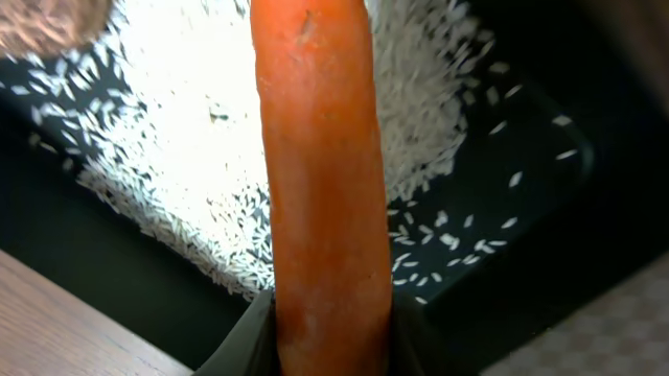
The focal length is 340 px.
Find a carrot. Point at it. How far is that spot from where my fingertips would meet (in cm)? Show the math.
Where the fingertips would meet: pixel (333, 308), depth ≈ 9.5 cm
Carrot: pixel (312, 38), depth ≈ 6.6 cm
Ahead = object depth - fingertip depth = 6.6 - 9.5 = -2.9 cm
Right of the fingertips ≈ -0.4 cm
Down from the fingertips ≈ -6.3 cm
Distance = √(ahead² + right² + down²) = √((-2.9)² + (-0.4)² + (-6.3)²) = 6.9 cm
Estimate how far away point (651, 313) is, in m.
0.170
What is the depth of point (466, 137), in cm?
14.2
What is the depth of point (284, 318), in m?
0.076
